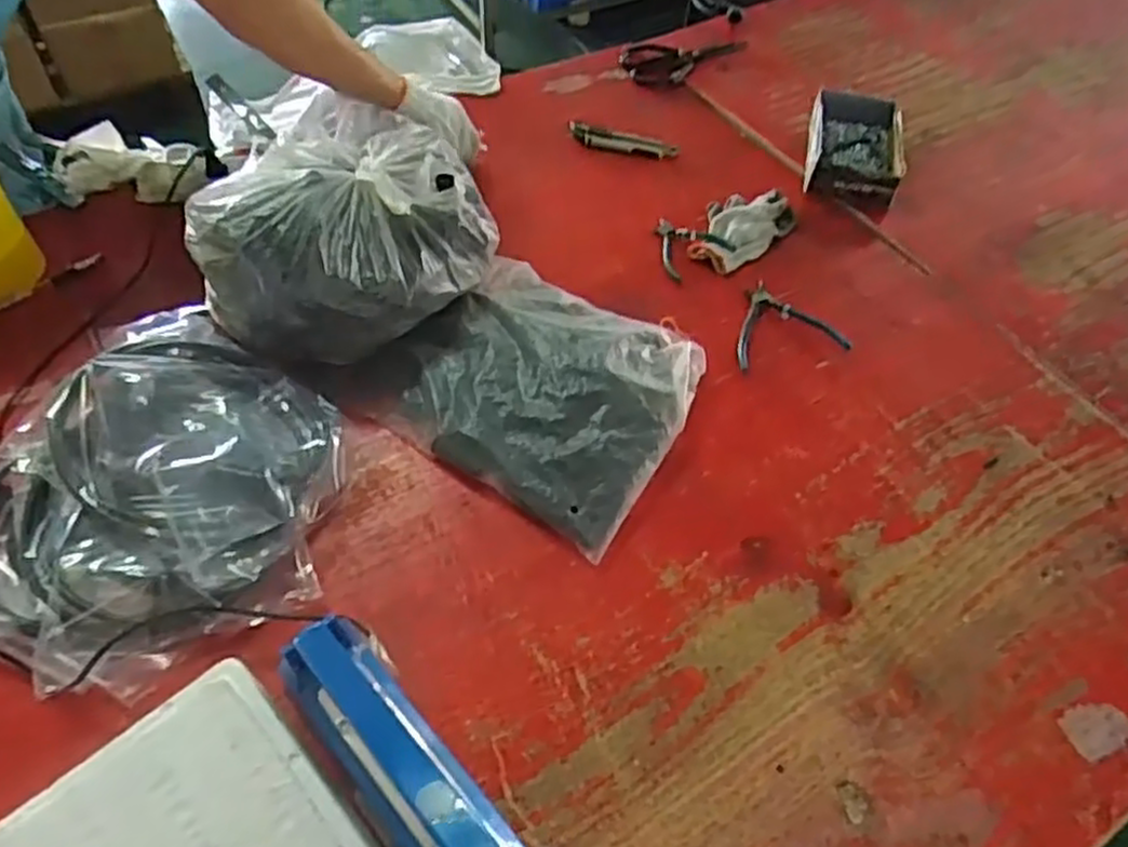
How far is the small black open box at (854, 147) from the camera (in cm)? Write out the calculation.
Opposite edges: (858, 93), (859, 199)
Real size across the view ≈ 15.2 cm
Size in the image = √((859 - 858)² + (199 - 93)²) = 106 px
Focal length ≈ 790 px
Depth = focal length · real size / size in the image = 790 · 15.2 / 106 = 113.3 cm
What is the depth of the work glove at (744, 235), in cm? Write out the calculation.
Opposite edges: (688, 256), (789, 202)
Real size across the view ≈ 15.3 cm
Size in the image = √((789 - 688)² + (256 - 202)²) = 115 px
Depth = focal length · real size / size in the image = 790 · 15.3 / 115 = 105.1 cm
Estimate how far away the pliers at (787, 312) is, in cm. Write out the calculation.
Opposite edges: (736, 345), (852, 345)
Real size across the view ≈ 14.1 cm
Size in the image = 852 - 736 = 116 px
Depth = focal length · real size / size in the image = 790 · 14.1 / 116 = 96.0 cm
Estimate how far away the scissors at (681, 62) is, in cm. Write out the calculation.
Opposite edges: (623, 50), (743, 48)
Real size across the view ≈ 20.0 cm
Size in the image = √((743 - 623)² + (50 - 48)²) = 120 px
Depth = focal length · real size / size in the image = 790 · 20.0 / 120 = 131.7 cm
